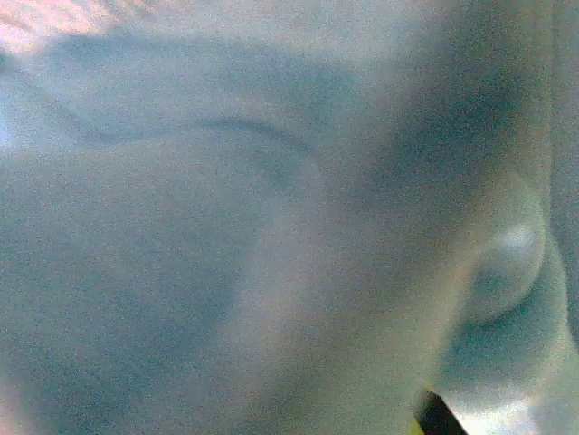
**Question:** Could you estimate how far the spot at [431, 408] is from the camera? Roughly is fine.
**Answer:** Roughly 0.06 metres.

